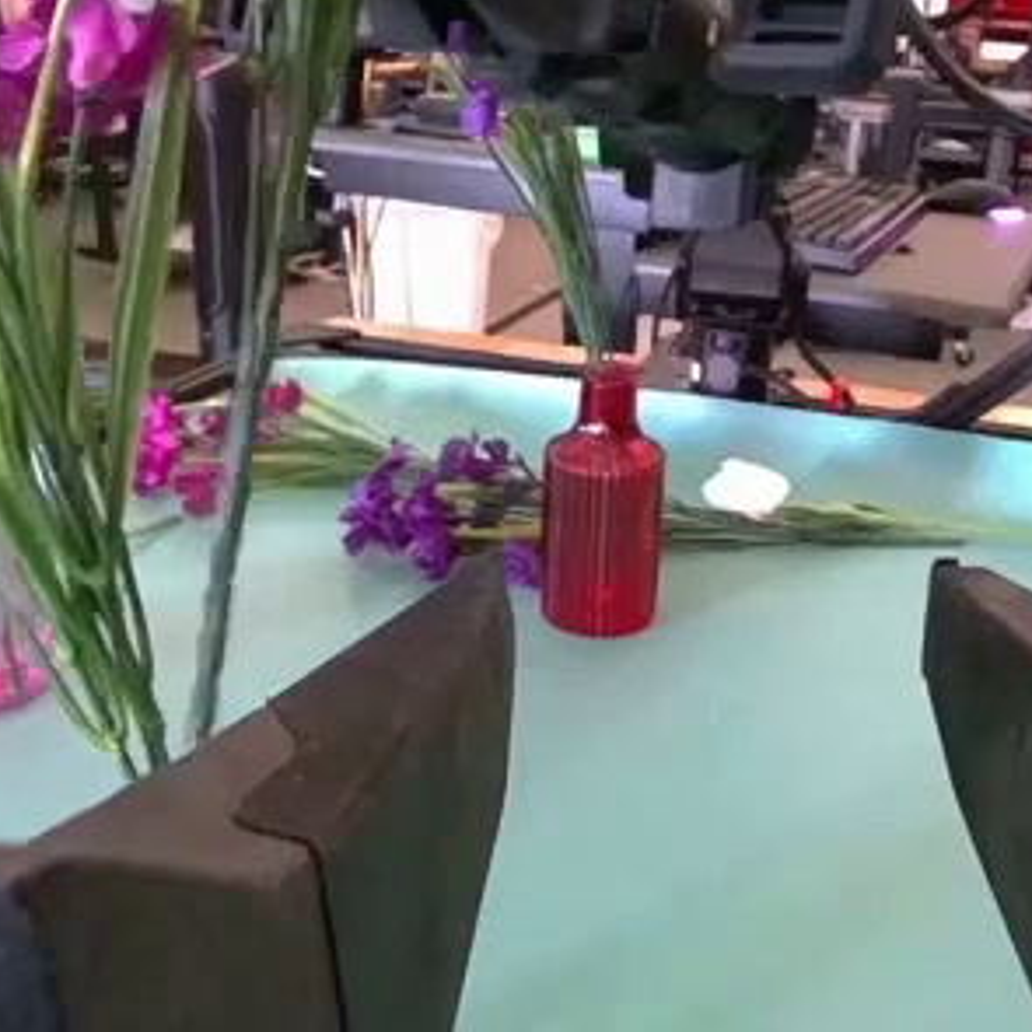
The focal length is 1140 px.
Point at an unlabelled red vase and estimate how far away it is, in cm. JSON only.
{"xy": [603, 456], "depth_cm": 52.4}
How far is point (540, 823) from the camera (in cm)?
42.0
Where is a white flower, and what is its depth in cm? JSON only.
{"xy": [743, 491], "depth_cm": 66.5}
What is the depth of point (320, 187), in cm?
127.0
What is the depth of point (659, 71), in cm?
28.8
